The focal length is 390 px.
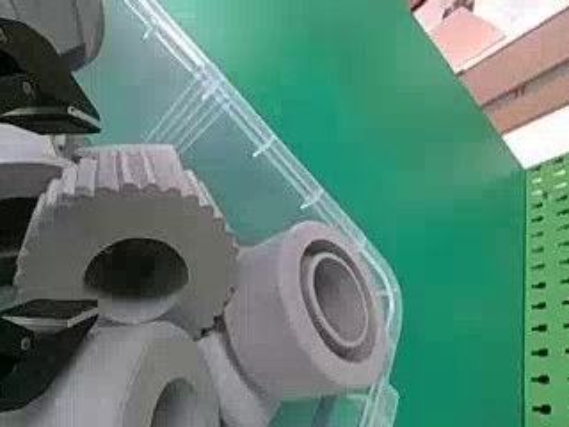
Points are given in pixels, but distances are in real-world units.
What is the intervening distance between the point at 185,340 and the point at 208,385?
3.8 cm

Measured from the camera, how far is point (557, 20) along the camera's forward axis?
1675mm

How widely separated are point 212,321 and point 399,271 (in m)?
0.38

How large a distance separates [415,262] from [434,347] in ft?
0.39

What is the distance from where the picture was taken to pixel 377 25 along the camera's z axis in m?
0.79

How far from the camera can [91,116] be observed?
14.0 cm

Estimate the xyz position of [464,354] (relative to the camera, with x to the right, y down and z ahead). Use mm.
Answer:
(262, 207, 570)

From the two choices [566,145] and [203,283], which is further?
[566,145]

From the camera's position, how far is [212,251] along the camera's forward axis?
0.19m

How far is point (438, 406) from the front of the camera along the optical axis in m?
0.49

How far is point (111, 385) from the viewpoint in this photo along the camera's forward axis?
12.7 cm

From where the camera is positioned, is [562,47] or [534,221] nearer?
[534,221]

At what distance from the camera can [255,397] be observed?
0.22m

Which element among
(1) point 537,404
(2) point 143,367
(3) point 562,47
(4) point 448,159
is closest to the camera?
(2) point 143,367

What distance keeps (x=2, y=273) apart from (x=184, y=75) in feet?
0.54

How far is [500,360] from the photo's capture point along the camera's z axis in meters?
0.62

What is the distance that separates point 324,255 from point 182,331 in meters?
0.10

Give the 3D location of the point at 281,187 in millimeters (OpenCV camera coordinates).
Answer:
(-2, -17, 260)

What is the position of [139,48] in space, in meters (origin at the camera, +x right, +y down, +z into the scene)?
(-0.090, -0.103, 0.234)

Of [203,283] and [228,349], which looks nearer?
[203,283]

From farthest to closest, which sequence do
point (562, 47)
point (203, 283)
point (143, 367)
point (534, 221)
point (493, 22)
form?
point (493, 22)
point (562, 47)
point (534, 221)
point (203, 283)
point (143, 367)

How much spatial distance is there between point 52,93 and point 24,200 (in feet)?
0.42

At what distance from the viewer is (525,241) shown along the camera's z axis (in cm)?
86.6
